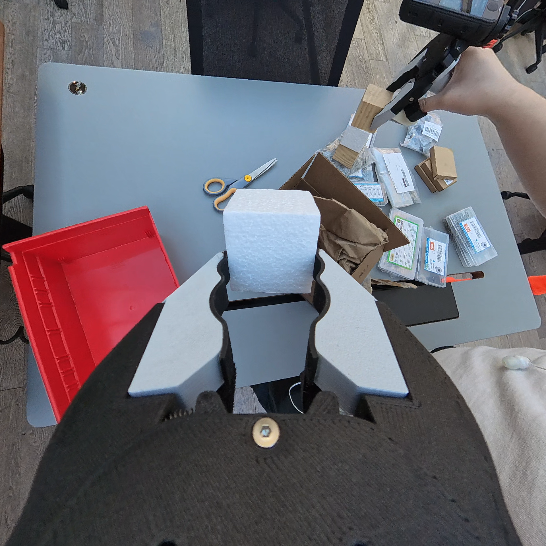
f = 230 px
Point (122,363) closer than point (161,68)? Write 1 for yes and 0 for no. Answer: 1
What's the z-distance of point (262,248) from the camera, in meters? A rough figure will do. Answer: 0.12 m
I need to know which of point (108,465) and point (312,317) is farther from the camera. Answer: point (312,317)
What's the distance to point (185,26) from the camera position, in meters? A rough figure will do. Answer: 1.50 m
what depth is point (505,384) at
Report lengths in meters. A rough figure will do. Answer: 0.31 m
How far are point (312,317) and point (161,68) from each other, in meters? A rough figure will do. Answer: 1.80 m
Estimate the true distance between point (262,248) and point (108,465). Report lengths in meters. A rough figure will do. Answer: 0.10 m
